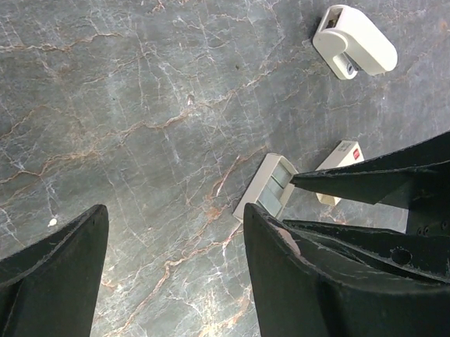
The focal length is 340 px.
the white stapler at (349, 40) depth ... 0.248 metres.
